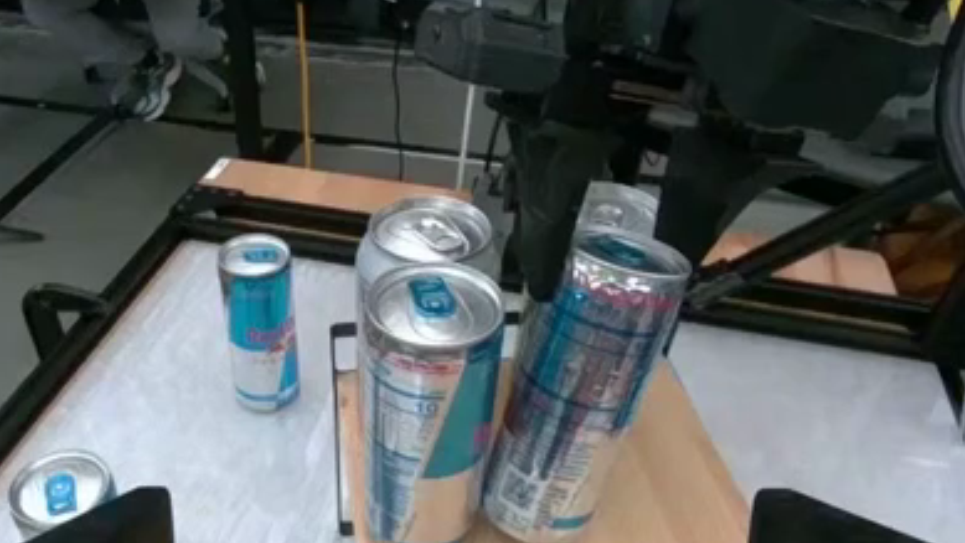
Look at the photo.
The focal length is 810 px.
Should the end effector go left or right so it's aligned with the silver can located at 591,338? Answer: Right
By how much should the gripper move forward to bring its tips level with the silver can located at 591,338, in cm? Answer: 18.7 cm
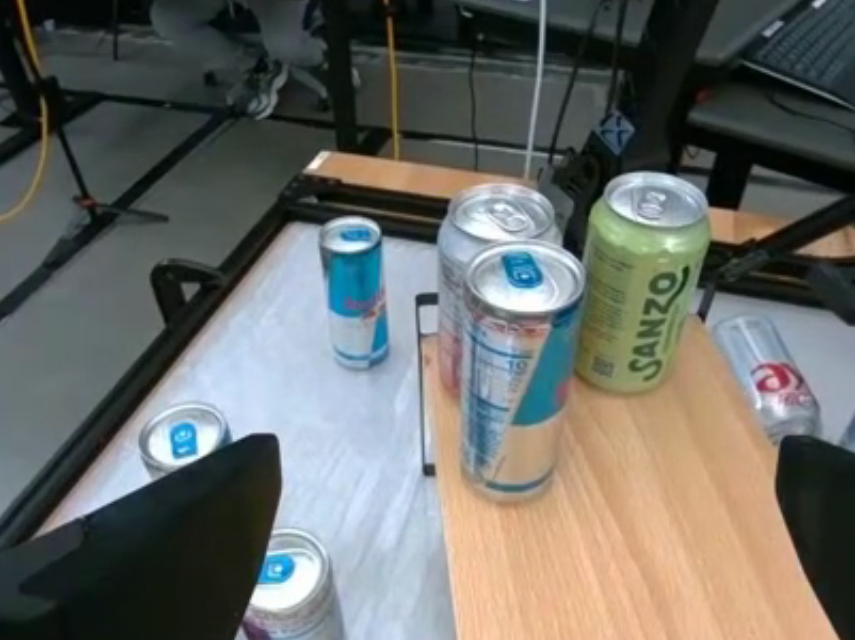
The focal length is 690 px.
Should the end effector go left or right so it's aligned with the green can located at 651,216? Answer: Right
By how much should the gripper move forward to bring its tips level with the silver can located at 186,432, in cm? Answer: 27.7 cm
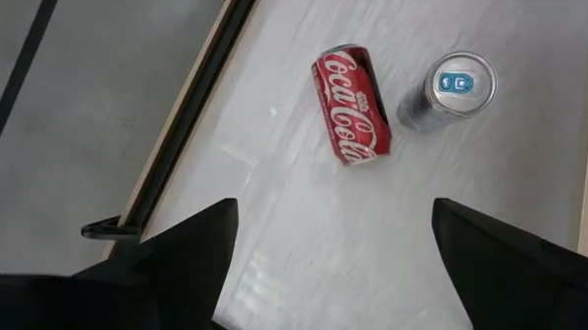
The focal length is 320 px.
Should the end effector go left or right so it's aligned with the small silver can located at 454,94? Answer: Right
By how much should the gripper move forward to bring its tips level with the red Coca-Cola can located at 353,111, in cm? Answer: 22.1 cm
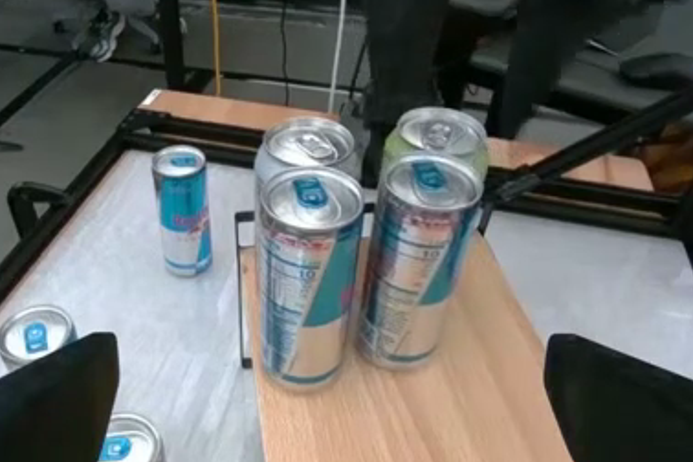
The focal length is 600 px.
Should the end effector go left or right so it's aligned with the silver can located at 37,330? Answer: Left
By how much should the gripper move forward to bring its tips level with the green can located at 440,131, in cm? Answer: 24.9 cm
